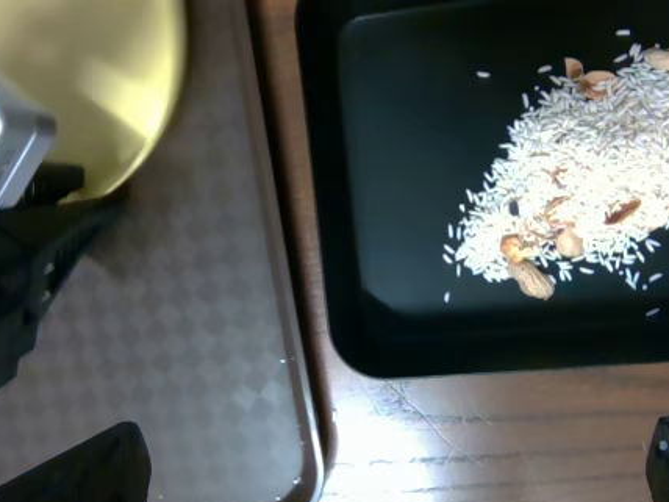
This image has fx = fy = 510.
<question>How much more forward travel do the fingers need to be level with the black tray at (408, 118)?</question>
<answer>About 7.7 in</answer>
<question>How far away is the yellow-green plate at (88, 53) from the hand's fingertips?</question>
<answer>About 11.2 in</answer>
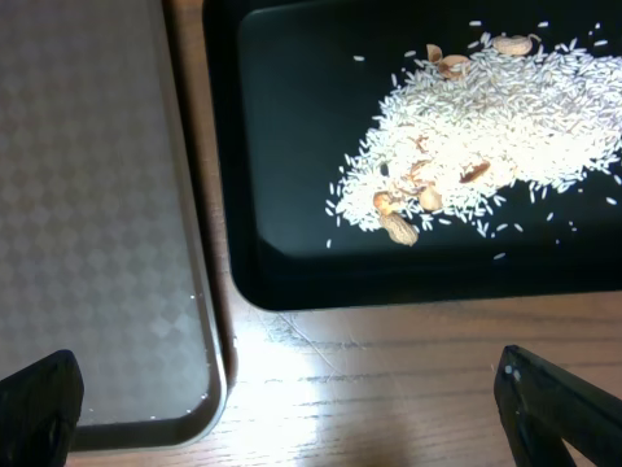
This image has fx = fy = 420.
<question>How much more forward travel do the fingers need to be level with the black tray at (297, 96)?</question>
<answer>About 7.7 in</answer>
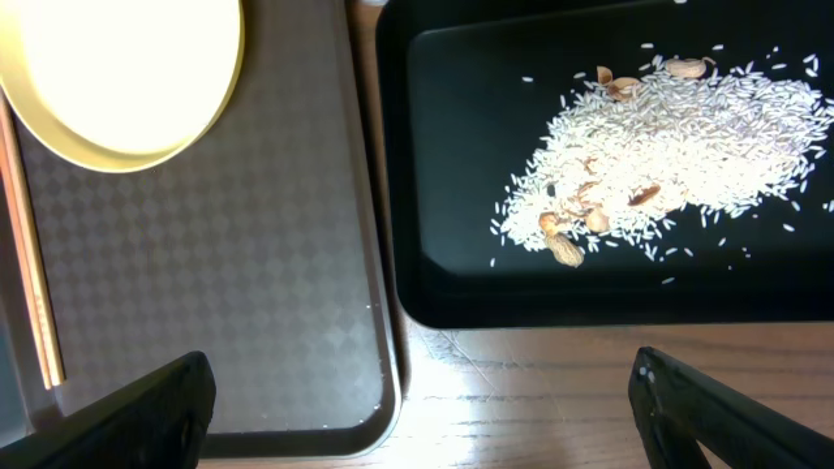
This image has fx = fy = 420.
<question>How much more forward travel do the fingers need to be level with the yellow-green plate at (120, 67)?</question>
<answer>About 9.5 in</answer>
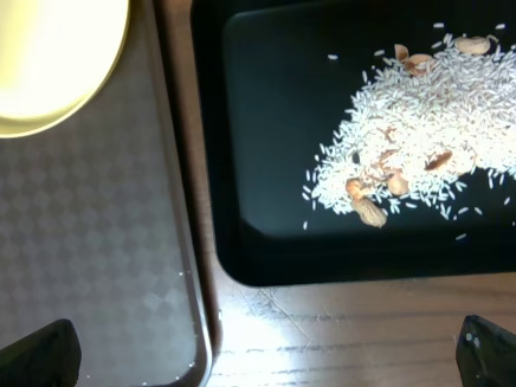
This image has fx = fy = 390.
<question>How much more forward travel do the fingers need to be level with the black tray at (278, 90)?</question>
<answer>About 7.7 in</answer>
